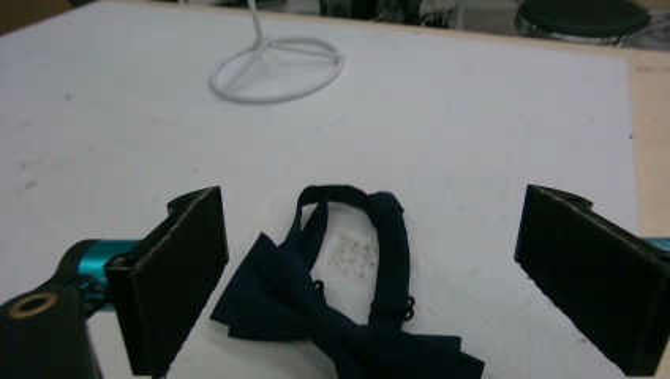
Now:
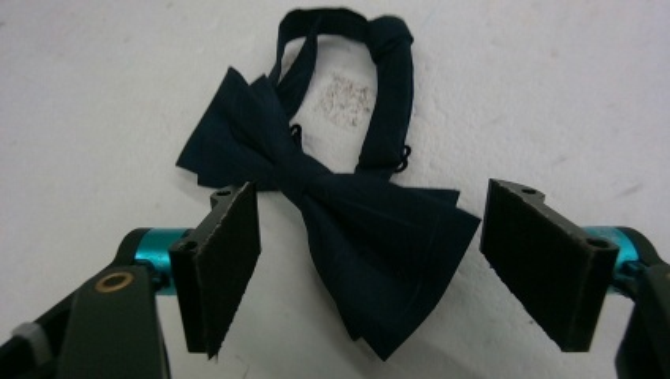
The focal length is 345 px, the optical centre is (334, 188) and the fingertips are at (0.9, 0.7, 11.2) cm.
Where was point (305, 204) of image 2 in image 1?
[338, 355]
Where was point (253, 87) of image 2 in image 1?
[281, 250]
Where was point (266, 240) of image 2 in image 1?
out of view
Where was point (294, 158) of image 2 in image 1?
[324, 313]
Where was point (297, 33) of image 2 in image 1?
[309, 201]
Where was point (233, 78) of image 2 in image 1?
[264, 242]
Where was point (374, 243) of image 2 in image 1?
out of view
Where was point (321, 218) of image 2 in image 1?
[352, 367]
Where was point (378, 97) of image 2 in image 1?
[381, 255]
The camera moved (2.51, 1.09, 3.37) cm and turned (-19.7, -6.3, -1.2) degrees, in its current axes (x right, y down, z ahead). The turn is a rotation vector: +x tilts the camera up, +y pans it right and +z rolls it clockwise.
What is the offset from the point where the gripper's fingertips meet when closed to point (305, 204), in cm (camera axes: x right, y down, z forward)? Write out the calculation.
In image 1: (338, 355)
Lens distortion: small
Without the rotation = (338, 355) rotated by (19.7, 6.3, 1.2) degrees = (372, 226)
Parallax in x = 372 − 305 = 67 px
Pixels from centre = 372 − 334 = 38 px
Depth = (focal length × move right − pixels from centre × move ahead) / parallax = (345 × 2.51 − 38 × 3.37) / 67 = (865.95 − 128.06) / 67 = 737.89 / 67 = 11.0 cm
Right of the camera = (x − centre x) × depth / focal length = (305 − 334) × 11.0 / 345 = -0.9 cm
Down from the camera = (y − centre y) × depth / focal length = (204 − 188) × 11.0 / 345 = 0.5 cm
From the fingertips = (right, down, depth) − fingertips = (-0.9, 0.5, 11.0) − (0.9, 0.7, 11.2) = (-1.8, -0.2, -0.2) cm
Between the fingers? yes
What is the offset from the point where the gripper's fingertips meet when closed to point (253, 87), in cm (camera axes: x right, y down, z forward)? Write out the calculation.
In image 1: (281, 250)
Lens distortion: small
Without the rotation = (281, 250) rotated by (19.7, 6.3, 1.2) degrees = (320, 129)
Parallax in x = 320 − 253 = 67 px
Pixels from centre = 320 − 334 = -14 px
Depth = (focal length × move right − pixels from centre × move ahead) / parallax = (345 × 2.51 − (-14) × 3.37) / 67 = (865.95 − (-47.18)) / 67 = 913.13 / 67 = 13.6 cm
Right of the camera = (x − centre x) × depth / focal length = (253 − 334) × 13.6 / 345 = -3.2 cm
Down from the camera = (y − centre y) × depth / focal length = (87 − 188) × 13.6 / 345 = -4.0 cm
From the fingertips = (right, down, depth) − fingertips = (-3.2, -4.0, 13.6) − (0.9, 0.7, 11.2) = (-4.1, -4.7, 2.4) cm
Between the fingers? no
